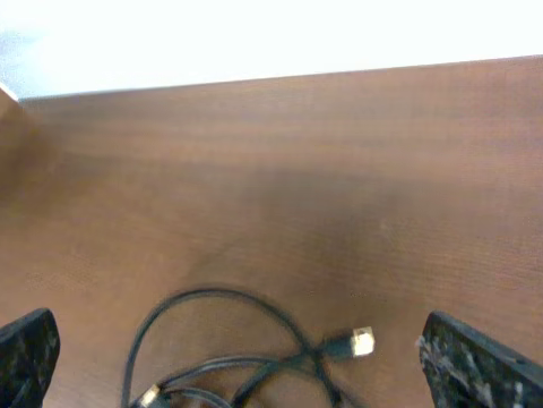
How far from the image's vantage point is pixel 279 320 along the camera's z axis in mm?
281

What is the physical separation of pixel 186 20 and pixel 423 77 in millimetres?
288

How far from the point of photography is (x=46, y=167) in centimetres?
57.2

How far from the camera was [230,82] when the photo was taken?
50.4 centimetres

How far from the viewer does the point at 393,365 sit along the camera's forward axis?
0.238m

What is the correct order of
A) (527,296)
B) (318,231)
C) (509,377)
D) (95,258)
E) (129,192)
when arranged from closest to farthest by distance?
(509,377) < (527,296) < (318,231) < (95,258) < (129,192)

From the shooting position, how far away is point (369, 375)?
0.782 feet

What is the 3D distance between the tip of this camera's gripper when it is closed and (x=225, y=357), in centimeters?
20.1

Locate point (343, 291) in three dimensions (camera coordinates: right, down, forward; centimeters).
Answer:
(5.2, 6.4, 27.6)

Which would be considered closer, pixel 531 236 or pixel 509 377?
pixel 509 377

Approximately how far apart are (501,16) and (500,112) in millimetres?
86

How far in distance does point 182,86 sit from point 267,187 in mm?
279

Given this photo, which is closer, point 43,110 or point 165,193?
point 165,193

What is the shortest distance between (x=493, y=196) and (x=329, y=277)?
0.131m

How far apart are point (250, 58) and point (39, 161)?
411 millimetres

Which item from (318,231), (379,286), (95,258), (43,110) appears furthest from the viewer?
(43,110)

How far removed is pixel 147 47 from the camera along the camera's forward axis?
0.516 metres

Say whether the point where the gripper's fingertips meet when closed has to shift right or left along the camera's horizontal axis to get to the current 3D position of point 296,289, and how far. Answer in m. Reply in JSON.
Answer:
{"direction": "right", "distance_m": 0.028}

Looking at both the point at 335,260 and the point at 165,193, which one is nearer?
the point at 335,260

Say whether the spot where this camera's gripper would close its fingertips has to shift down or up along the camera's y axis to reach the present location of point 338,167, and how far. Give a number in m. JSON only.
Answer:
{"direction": "up", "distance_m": 0.068}

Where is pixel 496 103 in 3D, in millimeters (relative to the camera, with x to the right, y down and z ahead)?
(187, -84, 323)

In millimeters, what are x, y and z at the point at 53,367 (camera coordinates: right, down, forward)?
(-57, 43, 90)

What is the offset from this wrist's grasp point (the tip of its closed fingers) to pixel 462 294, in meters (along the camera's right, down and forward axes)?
(0.131, 0.024, 0.153)

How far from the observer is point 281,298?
29.0cm

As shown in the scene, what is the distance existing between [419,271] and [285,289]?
98 mm

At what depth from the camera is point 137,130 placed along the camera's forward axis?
52.6 cm

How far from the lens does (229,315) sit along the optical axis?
0.297 metres
